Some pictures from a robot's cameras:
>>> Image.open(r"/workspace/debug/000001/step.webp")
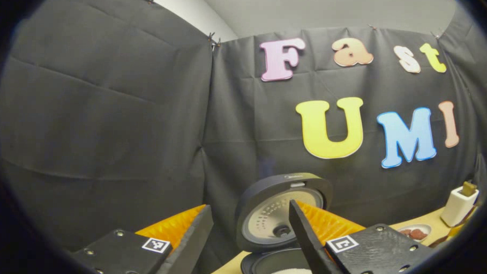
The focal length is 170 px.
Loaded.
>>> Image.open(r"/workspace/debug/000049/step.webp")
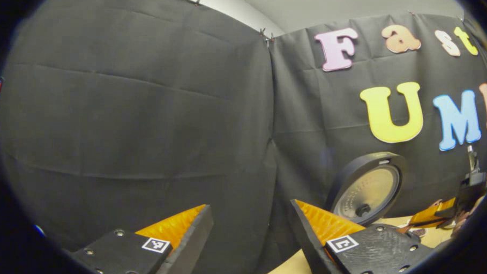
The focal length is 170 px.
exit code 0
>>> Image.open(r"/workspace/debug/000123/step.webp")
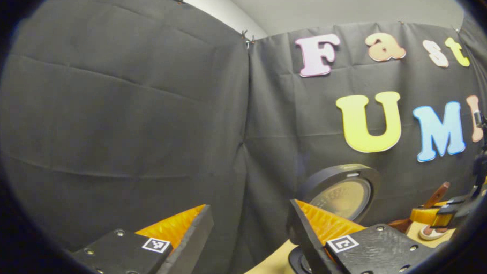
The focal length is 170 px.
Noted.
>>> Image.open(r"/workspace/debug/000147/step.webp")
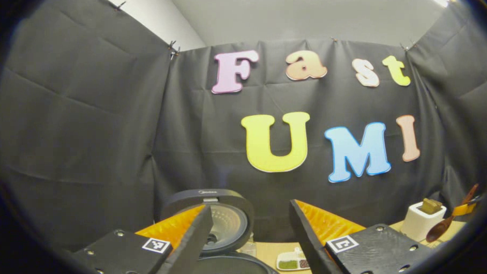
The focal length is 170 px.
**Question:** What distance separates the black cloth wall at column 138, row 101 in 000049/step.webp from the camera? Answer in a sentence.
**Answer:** That's 53.4 cm.

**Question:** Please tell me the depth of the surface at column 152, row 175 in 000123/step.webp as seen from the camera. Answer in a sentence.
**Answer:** I'd estimate 59.6 cm.

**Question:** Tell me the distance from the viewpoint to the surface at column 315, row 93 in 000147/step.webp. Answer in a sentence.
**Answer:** I'd estimate 87.3 cm.

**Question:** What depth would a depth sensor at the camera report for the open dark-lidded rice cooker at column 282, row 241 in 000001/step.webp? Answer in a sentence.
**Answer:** That's 38.3 cm.

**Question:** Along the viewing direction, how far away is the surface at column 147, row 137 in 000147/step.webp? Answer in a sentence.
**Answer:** The camera is 95.5 cm from the surface at column 147, row 137 in 000147/step.webp.

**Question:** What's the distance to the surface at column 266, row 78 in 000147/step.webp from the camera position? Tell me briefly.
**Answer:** Around 98.6 cm.

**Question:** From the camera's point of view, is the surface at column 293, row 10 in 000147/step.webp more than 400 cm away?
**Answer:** No.

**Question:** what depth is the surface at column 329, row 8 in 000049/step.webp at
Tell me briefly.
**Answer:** Looks like 187.7 cm.

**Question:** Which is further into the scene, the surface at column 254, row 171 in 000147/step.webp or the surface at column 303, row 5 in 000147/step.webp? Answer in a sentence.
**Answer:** The surface at column 303, row 5 in 000147/step.webp is more distant.

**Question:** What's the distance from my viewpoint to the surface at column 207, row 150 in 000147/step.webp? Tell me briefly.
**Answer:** Roughly 94.6 cm from the viewpoint.

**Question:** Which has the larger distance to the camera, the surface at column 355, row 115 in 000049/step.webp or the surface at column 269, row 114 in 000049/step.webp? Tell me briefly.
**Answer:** the surface at column 269, row 114 in 000049/step.webp

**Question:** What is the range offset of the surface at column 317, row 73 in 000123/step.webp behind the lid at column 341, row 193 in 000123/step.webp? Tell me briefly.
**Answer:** by 54.6 cm

